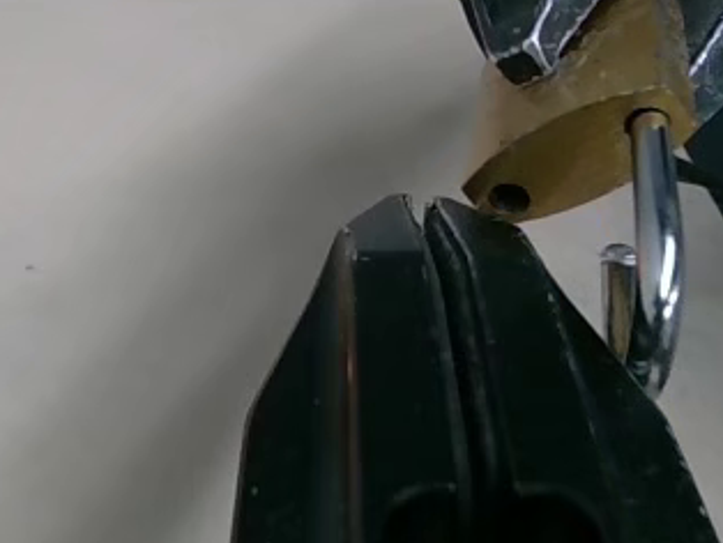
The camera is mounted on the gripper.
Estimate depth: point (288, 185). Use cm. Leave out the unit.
31.9
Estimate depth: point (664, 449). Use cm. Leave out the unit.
6.6
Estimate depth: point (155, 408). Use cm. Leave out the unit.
24.3
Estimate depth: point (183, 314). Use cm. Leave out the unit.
26.7
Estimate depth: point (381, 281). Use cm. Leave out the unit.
7.8
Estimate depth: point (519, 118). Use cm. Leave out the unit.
9.0
